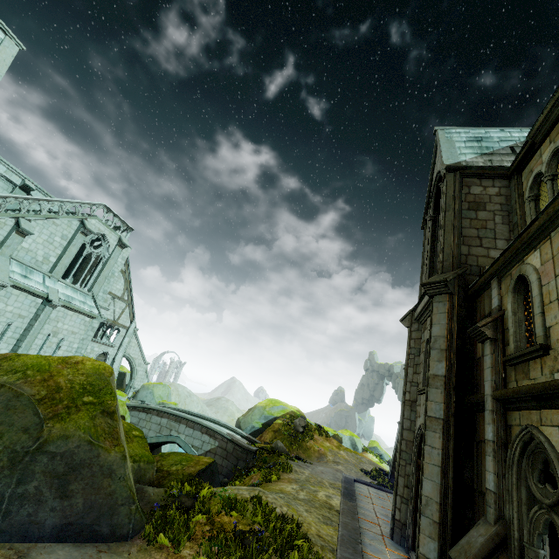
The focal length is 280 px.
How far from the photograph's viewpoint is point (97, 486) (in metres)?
6.68

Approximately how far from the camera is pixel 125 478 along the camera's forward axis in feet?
23.5

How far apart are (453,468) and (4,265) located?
22614 mm

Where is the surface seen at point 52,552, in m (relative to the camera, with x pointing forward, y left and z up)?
(5.52, 4.47, -5.39)

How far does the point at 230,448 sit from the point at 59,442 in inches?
598

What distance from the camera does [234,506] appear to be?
8109 millimetres

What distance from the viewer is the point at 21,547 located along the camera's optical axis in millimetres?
5418

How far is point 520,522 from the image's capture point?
552 centimetres

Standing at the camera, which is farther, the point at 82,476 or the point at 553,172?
the point at 553,172

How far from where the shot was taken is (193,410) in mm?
59156

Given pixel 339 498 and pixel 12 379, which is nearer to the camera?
pixel 12 379

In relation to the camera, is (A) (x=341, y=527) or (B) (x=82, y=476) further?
(A) (x=341, y=527)

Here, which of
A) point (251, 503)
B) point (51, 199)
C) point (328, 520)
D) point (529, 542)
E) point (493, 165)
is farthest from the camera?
point (51, 199)

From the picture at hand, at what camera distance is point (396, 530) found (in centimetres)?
1007

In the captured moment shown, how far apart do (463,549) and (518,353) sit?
4.32 m

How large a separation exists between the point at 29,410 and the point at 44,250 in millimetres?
15464

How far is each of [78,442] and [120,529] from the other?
223 cm

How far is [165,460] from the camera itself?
11.5 m

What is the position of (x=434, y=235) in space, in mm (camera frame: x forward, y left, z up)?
(14180, -7865, 2238)

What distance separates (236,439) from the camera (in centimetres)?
1956

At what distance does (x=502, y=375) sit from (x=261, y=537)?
7213 mm

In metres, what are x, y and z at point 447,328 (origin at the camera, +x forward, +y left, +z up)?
(8.98, -5.40, -1.58)

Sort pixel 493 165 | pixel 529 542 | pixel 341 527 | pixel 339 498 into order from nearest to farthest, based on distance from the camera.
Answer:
pixel 529 542 → pixel 341 527 → pixel 493 165 → pixel 339 498
